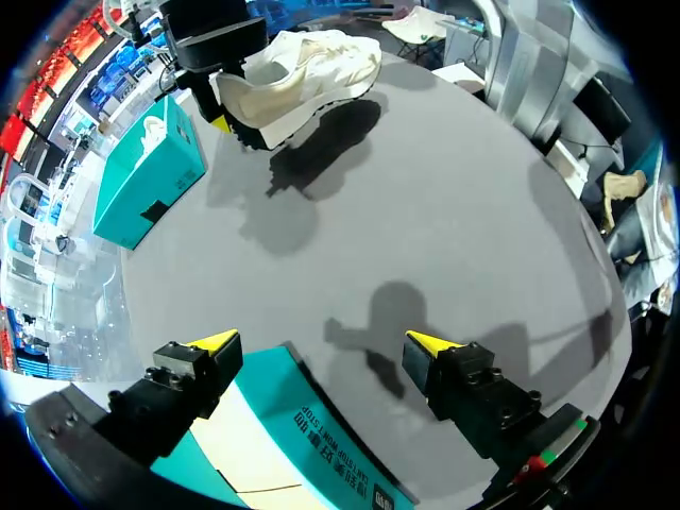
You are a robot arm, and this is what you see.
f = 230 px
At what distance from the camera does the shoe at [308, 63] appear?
roughly 200 millimeters
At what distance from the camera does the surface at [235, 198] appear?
roughly 377 millimeters
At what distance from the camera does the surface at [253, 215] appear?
roughly 357 millimeters
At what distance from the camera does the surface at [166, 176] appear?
roughly 353 millimeters
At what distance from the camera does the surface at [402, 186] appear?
roughly 322 millimeters
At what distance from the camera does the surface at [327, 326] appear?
roughly 286 millimeters
